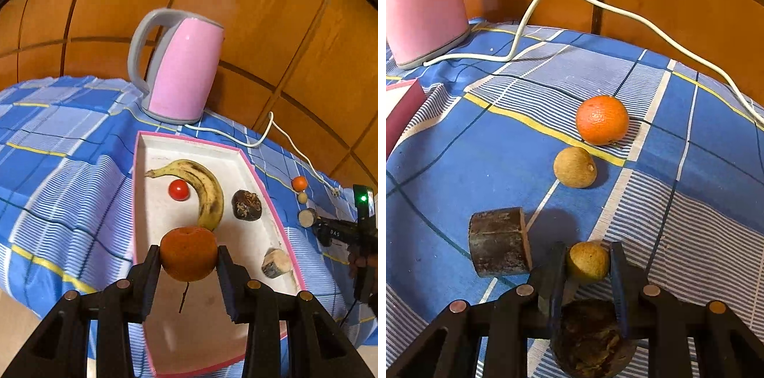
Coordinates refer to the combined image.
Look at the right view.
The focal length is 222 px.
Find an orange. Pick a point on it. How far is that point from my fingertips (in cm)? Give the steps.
Where the fingertips would meet: at (589, 250), depth ≈ 12.9 cm
Orange: at (602, 120), depth ≈ 14.2 cm
Forward = object depth − fingertip depth = 14.2 − 12.9 = 1.3 cm
Right of the fingertips ≈ 0.9 cm
Down from the fingertips ≈ -8.2 cm
Straight-line distance = √(forward² + right² + down²) = √(1.3² + 0.9² + (-8.2)²) = 8.4 cm
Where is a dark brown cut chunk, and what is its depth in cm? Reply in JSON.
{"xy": [498, 242], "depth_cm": 9.1}
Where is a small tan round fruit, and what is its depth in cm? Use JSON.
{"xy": [587, 260], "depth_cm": 10.6}
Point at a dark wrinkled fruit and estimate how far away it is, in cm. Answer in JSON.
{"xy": [592, 345], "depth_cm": 8.1}
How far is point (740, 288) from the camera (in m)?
0.116
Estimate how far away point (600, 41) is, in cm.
26.1
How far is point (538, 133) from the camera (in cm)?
16.6
